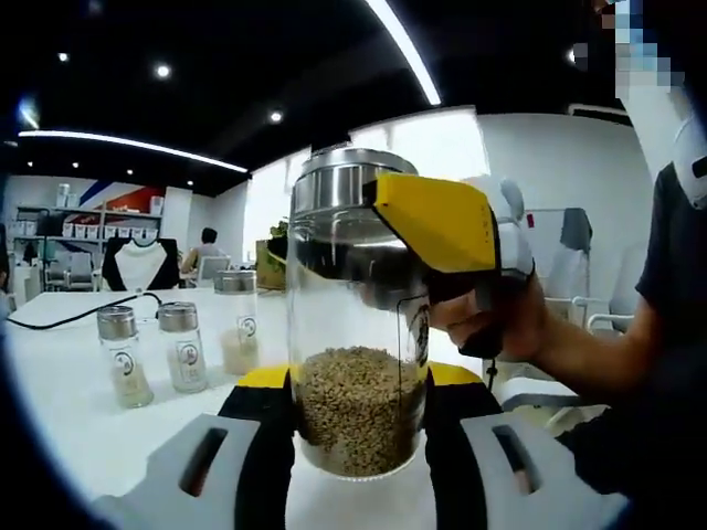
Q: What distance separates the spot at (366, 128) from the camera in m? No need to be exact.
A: roughly 2.7 meters
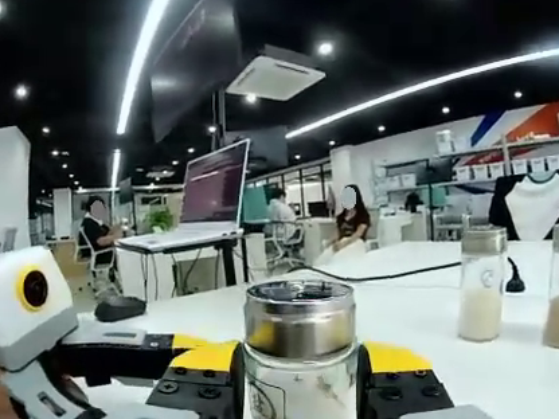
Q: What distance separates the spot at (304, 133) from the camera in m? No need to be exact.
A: roughly 5.4 meters
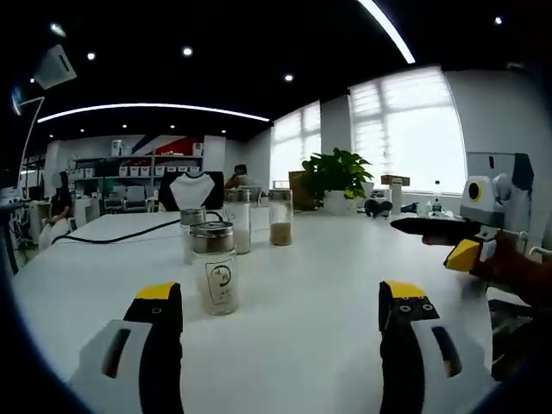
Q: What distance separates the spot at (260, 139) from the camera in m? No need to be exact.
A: roughly 4.7 meters
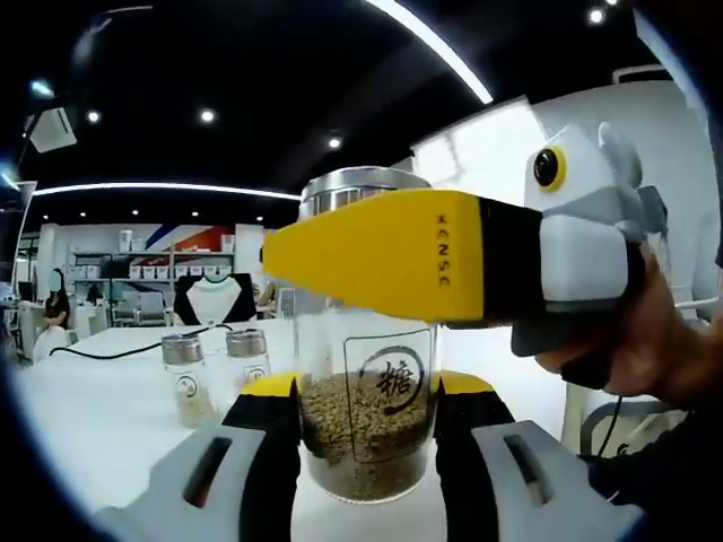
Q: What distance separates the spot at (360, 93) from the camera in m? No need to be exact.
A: roughly 2.1 meters
